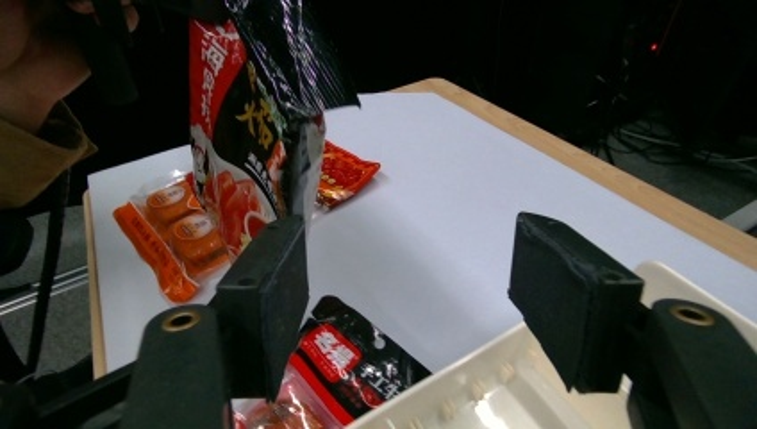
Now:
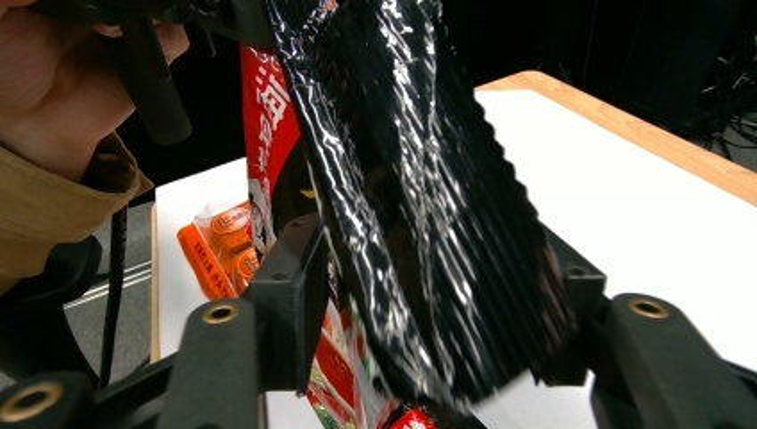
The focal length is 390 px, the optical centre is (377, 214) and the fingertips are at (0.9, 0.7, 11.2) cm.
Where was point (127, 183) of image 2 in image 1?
[75, 143]
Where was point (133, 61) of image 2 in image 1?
[92, 31]
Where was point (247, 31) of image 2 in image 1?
[196, 9]
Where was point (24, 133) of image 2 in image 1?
out of view
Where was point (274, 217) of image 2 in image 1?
[214, 147]
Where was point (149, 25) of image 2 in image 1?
[119, 5]
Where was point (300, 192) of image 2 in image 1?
[235, 118]
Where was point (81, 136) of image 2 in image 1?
[43, 95]
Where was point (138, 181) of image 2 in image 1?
[85, 142]
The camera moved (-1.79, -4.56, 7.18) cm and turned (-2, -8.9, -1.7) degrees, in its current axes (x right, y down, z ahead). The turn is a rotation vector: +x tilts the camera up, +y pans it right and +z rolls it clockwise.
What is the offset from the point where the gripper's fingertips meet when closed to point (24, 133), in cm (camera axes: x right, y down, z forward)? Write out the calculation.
Match in image 1: out of view, so can't triangulate
Depth ≈ 20.2 cm
Right of the camera ≈ -18.5 cm
Down from the camera ≈ -4.3 cm
From the fingertips = (right, down, depth) - fingertips = (-18.5, -4.3, 20.2) - (0.9, 0.7, 11.2) = (-19.4, -5.0, 9.0) cm
Would closing now pinch that exact spot? no
